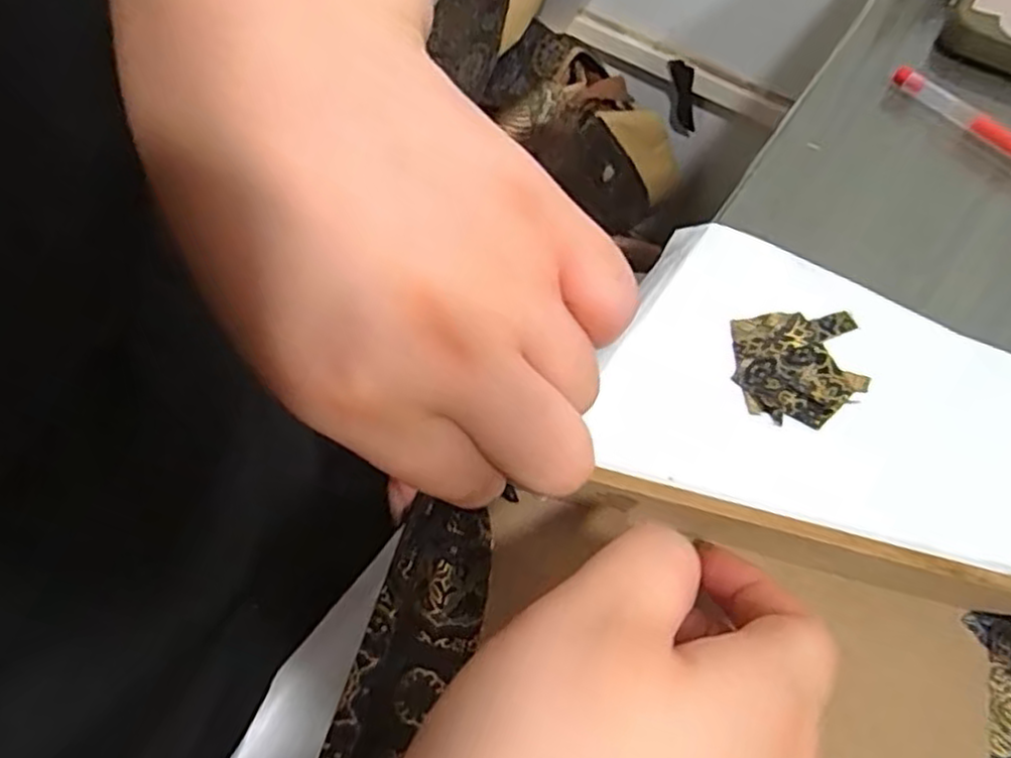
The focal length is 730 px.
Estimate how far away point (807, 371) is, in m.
0.269
